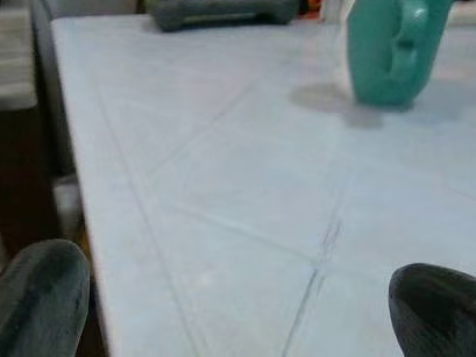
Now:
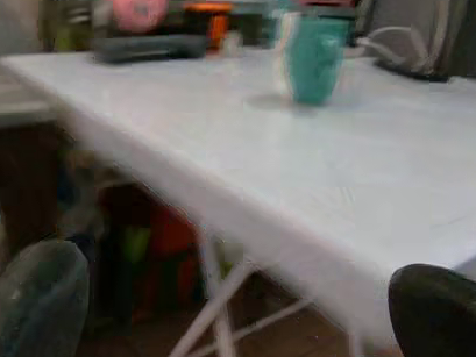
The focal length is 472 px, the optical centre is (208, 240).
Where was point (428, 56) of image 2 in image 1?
out of view
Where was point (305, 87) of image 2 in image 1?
[367, 82]
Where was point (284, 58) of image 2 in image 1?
[343, 35]
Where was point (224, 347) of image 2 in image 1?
out of view
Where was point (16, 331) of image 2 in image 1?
on the gripper
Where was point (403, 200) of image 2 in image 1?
hidden
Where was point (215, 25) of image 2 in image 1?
out of view
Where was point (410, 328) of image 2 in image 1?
on the gripper
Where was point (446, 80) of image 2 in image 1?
out of view
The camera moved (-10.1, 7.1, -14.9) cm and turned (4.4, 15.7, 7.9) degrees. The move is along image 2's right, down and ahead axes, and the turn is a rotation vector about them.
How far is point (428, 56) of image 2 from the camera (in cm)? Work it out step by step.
In image 1: out of view, so can't triangulate
Depth ≈ 95.2 cm
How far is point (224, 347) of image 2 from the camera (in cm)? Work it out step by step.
In image 1: out of view, so can't triangulate
Depth ≈ 79.5 cm
